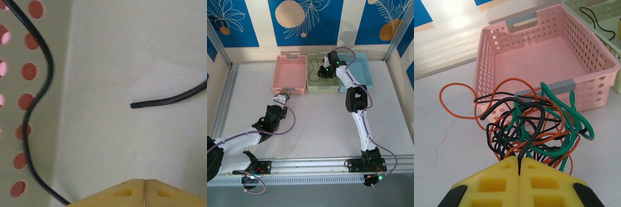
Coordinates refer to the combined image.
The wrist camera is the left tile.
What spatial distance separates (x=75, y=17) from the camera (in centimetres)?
13.8

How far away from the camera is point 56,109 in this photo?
5.78 inches

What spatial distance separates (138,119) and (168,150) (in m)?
0.019

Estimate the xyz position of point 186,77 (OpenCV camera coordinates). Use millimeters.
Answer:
(33, -10, 100)

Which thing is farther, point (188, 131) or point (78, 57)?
point (78, 57)

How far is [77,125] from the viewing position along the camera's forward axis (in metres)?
0.140

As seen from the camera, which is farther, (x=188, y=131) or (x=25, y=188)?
(x=25, y=188)

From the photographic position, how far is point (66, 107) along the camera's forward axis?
144 mm

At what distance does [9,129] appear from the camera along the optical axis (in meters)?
0.132

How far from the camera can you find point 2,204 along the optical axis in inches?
5.38

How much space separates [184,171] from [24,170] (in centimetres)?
8.2

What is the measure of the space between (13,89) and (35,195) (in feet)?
0.195

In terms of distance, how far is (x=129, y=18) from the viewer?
117 millimetres

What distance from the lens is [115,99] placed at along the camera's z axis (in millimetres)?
123

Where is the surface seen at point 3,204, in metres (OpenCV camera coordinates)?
(-0.048, 0.049, 0.137)

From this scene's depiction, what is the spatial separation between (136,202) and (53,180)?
8.9 cm
